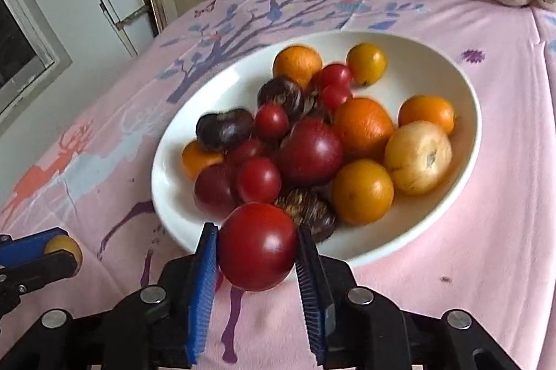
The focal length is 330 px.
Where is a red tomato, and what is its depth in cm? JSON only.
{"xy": [259, 246], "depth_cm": 10.9}
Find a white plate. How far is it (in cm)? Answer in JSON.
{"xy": [400, 221], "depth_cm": 16.7}
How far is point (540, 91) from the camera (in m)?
0.21
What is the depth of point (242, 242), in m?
0.11
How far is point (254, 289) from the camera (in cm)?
11.5
